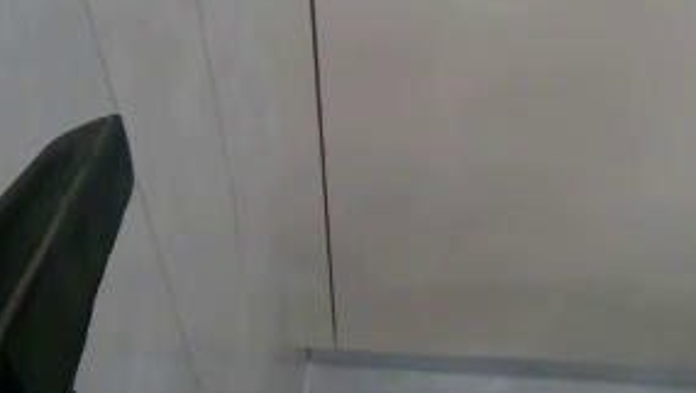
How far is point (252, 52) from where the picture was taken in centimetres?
46.9

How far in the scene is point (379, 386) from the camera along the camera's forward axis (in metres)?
0.784

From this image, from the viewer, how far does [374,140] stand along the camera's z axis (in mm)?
542

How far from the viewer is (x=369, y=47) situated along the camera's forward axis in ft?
1.602

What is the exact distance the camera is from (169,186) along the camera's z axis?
32.9 cm

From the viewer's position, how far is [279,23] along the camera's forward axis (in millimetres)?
487
